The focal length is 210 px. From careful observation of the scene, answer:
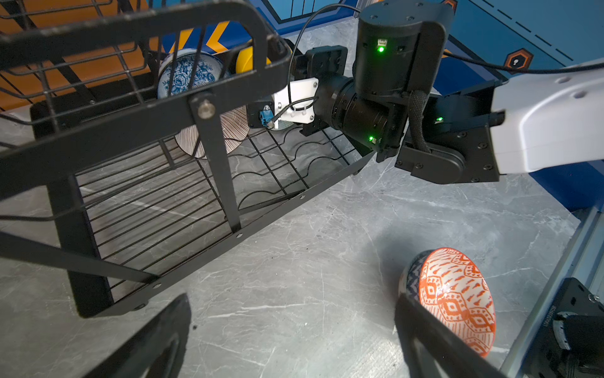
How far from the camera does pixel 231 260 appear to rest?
11.77 inches

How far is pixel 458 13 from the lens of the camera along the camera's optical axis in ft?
1.64

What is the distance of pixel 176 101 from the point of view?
0.09 meters

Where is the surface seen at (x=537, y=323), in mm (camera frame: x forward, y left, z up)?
(331, -382, -202)

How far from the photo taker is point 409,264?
28.5cm

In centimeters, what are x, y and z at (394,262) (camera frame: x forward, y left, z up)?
(33.6, -16.0, -11.5)

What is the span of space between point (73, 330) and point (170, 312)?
0.29 metres

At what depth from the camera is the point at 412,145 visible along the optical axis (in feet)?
0.68

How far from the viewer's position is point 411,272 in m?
0.27

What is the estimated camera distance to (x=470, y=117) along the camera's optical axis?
181mm

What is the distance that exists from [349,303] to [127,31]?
0.34 meters

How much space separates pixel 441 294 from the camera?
302 mm

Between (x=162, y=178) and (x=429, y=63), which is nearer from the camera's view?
(x=429, y=63)

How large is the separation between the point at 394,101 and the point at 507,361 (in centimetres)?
38.7

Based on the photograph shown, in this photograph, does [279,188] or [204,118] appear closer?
[204,118]

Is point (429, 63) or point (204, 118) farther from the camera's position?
point (429, 63)

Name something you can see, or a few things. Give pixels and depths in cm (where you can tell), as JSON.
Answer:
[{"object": "blue-white floral bowl", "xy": [186, 73]}, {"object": "black wire dish rack", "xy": [162, 107]}, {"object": "orange-white bowl", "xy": [457, 295], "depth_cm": 29.6}]

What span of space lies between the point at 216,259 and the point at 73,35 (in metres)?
0.28
